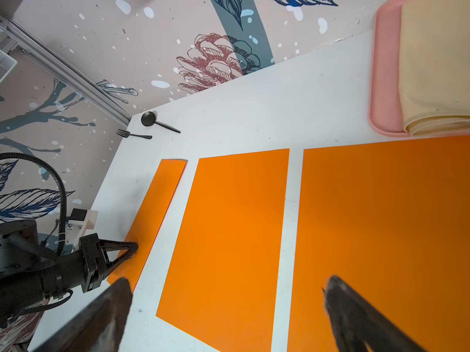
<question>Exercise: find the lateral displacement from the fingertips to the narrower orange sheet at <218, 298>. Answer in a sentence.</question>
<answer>The left-right offset of the narrower orange sheet at <218, 298> with respect to the end effector is 14 mm left.</answer>
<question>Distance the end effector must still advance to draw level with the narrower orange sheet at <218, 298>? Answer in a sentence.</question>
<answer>Ignoring sideways offset, the narrower orange sheet at <218, 298> is ahead of the fingertips along the gripper's axis by 128 mm.</answer>
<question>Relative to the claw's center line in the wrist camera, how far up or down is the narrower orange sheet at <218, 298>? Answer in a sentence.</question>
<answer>In the end effector frame, the vertical misalignment between the approach axis and the narrower orange sheet at <218, 298> is 206 mm down.</answer>
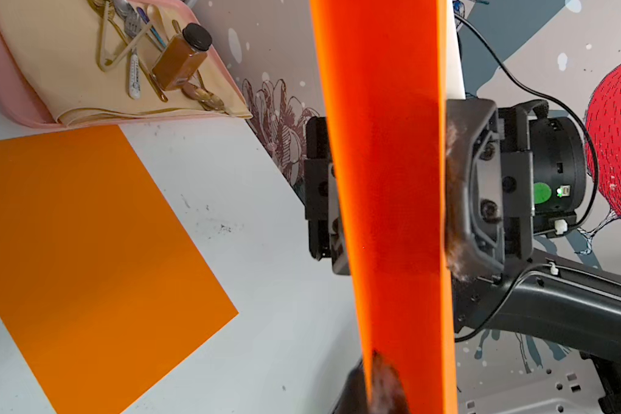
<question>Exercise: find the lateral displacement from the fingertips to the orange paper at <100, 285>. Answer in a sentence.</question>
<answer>The left-right offset of the orange paper at <100, 285> with respect to the end effector is 282 mm left.</answer>
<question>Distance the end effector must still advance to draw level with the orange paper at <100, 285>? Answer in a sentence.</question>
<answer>Ignoring sideways offset, the orange paper at <100, 285> is ahead of the fingertips along the gripper's axis by 265 mm.</answer>
